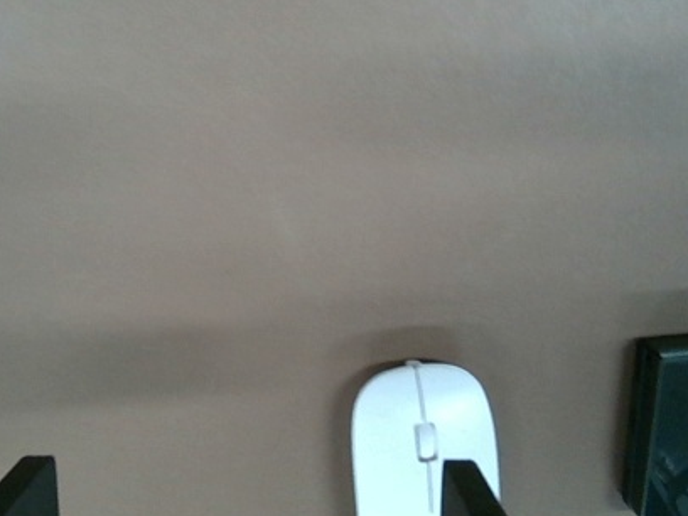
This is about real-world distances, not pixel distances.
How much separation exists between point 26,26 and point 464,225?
0.559ft

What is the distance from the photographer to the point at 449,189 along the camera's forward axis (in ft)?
0.809

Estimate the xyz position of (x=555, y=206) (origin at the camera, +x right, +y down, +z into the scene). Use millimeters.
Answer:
(80, -20, 255)

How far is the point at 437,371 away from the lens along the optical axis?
0.848 ft

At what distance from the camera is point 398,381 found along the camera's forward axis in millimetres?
255

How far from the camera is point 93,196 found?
0.228 m

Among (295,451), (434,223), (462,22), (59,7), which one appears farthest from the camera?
(295,451)

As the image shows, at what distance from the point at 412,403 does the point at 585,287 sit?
8.3 cm

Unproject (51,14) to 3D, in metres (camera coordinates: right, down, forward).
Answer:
(-0.098, -0.081, 0.209)

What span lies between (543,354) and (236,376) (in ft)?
0.408

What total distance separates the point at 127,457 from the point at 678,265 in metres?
0.234

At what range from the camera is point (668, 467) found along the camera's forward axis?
282 mm

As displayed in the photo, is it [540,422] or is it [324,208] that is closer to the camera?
[324,208]

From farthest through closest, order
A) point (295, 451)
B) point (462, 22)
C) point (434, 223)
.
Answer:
point (295, 451) > point (434, 223) > point (462, 22)

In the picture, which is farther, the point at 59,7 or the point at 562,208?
the point at 562,208

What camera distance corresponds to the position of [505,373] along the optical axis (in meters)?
0.273

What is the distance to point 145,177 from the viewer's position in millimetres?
229

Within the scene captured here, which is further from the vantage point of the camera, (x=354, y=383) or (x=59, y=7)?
(x=354, y=383)

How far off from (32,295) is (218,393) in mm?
80

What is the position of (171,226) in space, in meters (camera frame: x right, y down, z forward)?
(-0.063, -0.011, 0.235)

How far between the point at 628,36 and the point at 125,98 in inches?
7.05

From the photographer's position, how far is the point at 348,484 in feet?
0.915

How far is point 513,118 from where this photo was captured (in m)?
0.242
